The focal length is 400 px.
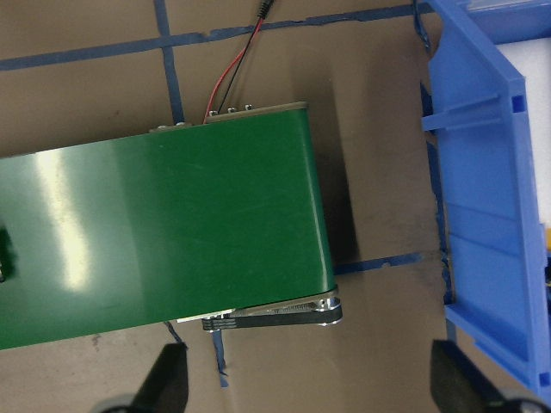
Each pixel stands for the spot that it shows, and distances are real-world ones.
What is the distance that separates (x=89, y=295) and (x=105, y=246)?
41 millimetres

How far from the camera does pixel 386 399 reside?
419mm

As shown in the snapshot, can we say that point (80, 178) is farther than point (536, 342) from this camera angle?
Yes

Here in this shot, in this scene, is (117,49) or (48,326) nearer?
(48,326)

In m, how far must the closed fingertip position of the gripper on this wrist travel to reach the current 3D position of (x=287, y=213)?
0.169

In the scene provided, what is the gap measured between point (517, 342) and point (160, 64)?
0.377 metres

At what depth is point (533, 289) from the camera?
0.267 metres

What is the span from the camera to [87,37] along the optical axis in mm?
364

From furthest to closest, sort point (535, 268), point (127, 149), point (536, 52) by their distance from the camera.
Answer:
1. point (536, 52)
2. point (127, 149)
3. point (535, 268)

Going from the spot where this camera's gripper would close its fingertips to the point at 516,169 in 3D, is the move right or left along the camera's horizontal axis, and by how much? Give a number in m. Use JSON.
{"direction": "right", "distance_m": 0.144}

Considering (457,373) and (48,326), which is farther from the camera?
(48,326)

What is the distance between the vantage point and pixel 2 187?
12.03 inches

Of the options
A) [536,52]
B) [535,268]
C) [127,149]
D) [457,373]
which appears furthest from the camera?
[536,52]

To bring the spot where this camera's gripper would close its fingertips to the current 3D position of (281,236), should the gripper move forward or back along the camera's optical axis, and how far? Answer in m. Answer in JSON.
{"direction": "forward", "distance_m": 0.162}

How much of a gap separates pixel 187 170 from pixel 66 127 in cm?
14.5

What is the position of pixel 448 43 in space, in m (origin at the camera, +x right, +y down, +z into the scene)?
(0.141, -0.135, 0.329)

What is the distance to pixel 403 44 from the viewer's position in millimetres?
382

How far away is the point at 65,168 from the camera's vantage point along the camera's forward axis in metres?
0.306

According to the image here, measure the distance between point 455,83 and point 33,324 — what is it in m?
0.393

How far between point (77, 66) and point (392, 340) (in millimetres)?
405

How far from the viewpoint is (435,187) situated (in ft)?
1.305

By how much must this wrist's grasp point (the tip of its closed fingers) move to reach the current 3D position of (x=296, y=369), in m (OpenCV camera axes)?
(0.008, 0.109, 0.250)

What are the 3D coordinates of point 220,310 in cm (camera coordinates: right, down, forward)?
(-4.6, 8.4, 32.3)

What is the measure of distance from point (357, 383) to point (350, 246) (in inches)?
5.71

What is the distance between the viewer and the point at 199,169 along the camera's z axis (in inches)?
12.31

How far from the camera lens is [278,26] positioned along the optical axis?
0.373 meters

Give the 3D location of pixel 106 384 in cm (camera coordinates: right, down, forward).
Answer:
(-17.1, 17.8, 40.0)
